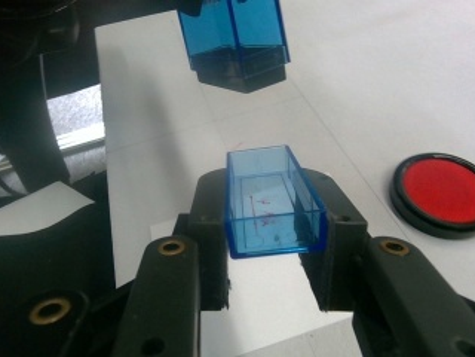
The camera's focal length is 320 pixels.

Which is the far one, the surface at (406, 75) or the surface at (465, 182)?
The surface at (406, 75) sits farther back.
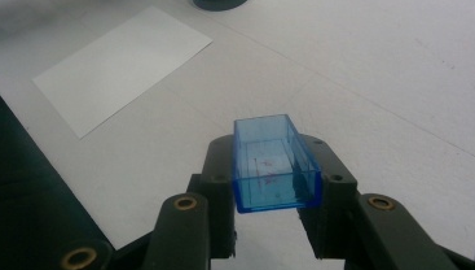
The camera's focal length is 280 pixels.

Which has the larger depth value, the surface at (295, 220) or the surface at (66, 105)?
The surface at (66, 105) is deeper.
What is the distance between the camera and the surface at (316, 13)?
I'd estimate 281 mm.
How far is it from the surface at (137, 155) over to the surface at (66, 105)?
Roughly 94 mm.
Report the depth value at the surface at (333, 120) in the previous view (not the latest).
297 mm from the camera.
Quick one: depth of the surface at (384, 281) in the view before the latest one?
It's roughly 62 mm from the lens.
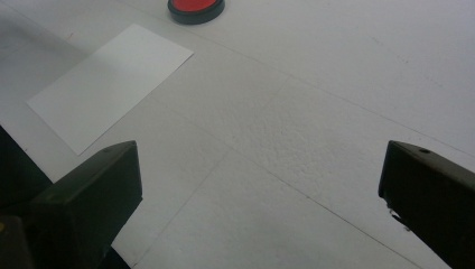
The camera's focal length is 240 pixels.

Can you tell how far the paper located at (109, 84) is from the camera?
Approximately 249 mm.
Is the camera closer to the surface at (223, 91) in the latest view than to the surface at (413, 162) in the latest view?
No.
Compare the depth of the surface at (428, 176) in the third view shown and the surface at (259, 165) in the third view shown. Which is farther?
I'd go with the surface at (259, 165) in the third view shown.
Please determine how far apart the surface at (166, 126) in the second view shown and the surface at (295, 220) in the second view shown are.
Estimated: 122 mm.
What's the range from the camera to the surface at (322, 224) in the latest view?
160 mm, roughly.
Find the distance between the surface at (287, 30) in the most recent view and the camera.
About 261 mm.
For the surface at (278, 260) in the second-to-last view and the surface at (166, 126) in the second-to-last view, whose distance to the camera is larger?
The surface at (166, 126) in the second-to-last view is farther.
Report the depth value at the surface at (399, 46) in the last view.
It's roughly 232 mm from the lens.
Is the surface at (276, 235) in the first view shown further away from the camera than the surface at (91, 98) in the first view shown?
No.
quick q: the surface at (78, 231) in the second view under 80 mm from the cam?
No.
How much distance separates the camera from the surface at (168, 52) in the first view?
It's roughly 389 mm from the lens.
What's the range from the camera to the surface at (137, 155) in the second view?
Its depth is about 213 mm.
